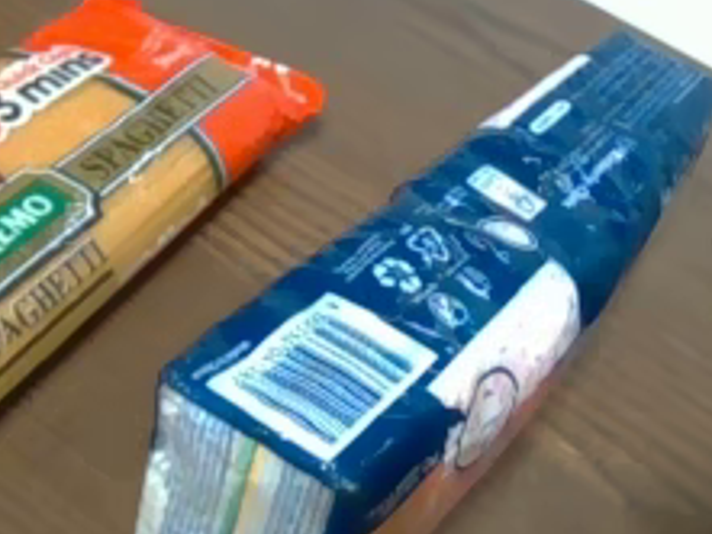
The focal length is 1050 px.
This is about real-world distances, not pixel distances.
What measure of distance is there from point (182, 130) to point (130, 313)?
63 mm

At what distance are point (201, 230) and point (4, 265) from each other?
9.3 centimetres

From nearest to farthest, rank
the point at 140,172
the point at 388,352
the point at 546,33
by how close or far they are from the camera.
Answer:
the point at 388,352
the point at 140,172
the point at 546,33

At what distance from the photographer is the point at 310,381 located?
0.725 feet

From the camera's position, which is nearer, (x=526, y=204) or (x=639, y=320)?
(x=526, y=204)

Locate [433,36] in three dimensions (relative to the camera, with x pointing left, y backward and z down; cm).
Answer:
(-3.9, -52.0, -11.1)

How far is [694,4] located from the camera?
1.896 feet

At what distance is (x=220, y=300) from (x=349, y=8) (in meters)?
0.226

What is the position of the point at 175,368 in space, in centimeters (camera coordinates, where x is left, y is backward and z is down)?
(3.7, -22.0, 2.1)

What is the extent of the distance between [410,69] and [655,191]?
0.589 feet

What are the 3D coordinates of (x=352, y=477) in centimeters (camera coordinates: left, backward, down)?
(0.0, -20.6, 4.2)

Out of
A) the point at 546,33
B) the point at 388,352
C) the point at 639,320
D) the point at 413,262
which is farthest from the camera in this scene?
the point at 546,33

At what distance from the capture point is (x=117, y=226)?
31.5 centimetres

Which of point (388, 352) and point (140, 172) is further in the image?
point (140, 172)

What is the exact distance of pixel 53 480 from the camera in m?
0.274

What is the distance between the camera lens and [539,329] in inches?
10.52

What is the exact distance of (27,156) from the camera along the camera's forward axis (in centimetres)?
31.9

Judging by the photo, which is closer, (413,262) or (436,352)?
(436,352)

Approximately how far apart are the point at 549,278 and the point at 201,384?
0.350 feet

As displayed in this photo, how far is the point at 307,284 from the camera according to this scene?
24.6 centimetres

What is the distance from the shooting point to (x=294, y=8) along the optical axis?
19.85 inches

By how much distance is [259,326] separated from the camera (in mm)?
232
